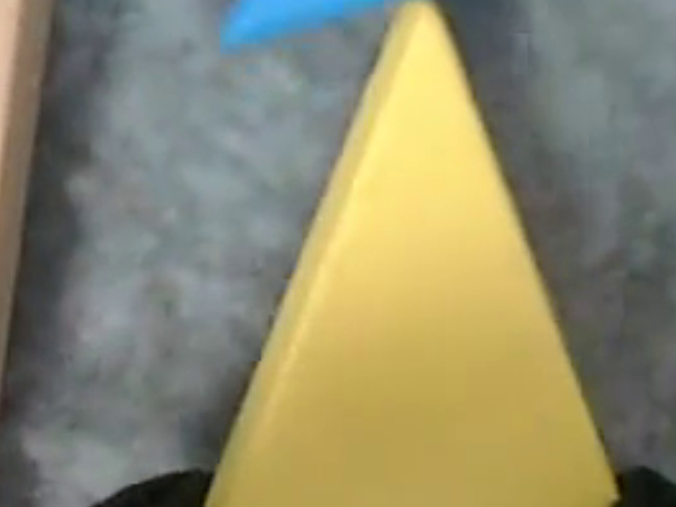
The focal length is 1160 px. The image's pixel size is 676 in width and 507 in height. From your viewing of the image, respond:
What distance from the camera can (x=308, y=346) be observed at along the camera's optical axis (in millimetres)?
105

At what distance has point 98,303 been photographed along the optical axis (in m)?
0.12

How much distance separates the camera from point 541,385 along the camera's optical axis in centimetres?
10.8

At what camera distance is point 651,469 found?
0.383ft

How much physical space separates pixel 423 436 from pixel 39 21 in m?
0.05

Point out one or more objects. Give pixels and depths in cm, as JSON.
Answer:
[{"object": "yellow triangle", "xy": [410, 295], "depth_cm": 10.4}]

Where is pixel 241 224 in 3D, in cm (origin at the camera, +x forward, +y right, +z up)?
(11.3, -0.9, 0.3)

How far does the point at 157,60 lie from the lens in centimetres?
10.9

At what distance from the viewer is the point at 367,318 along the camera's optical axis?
0.10 metres

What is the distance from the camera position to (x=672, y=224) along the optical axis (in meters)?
0.11

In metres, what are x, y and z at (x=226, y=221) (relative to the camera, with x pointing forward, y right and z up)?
(0.114, -0.011, 0.003)

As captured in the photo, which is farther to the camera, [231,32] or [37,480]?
[37,480]

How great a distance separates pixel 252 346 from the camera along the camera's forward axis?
117mm

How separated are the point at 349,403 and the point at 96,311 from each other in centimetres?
2.8

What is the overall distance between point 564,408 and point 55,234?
0.05 m

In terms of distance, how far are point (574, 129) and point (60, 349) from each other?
5.5 cm
